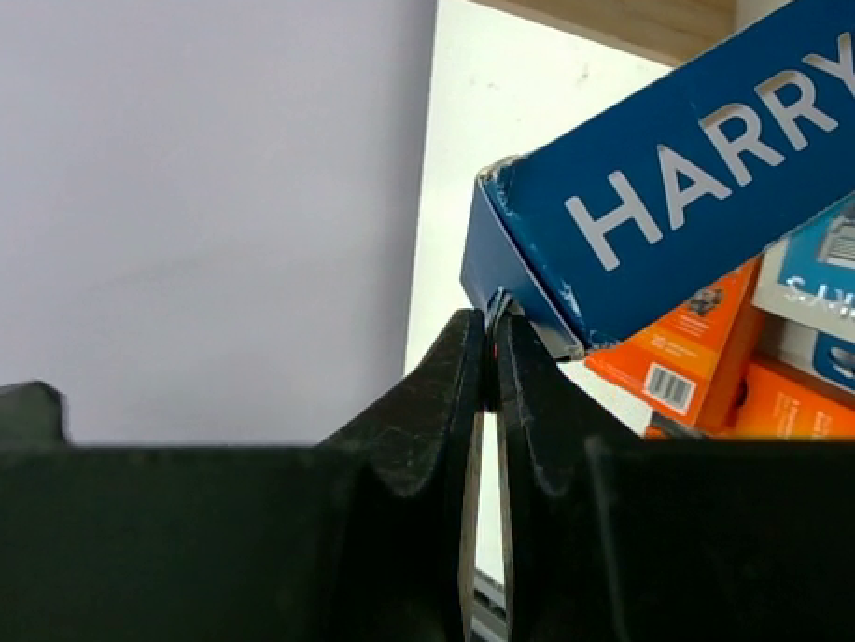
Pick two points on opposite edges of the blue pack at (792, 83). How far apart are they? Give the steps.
Physical span ≈ 3.3 cm
Edge pixels: (758, 23), (852, 189)
Span in the image = √((852 − 758)² + (189 − 23)²) = 191 px
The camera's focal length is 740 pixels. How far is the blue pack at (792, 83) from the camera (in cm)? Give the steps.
Distance from the camera = focal length × physical span ÷ span in the image = 740 × 3.3 ÷ 191 = 12.8 cm
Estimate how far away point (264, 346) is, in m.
0.771
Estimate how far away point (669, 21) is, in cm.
43.4
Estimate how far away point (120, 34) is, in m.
0.713
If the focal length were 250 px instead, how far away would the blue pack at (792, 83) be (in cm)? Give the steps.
Distance from the camera = focal length × physical span ÷ span in the image = 250 × 3.3 ÷ 191 = 4.3 cm
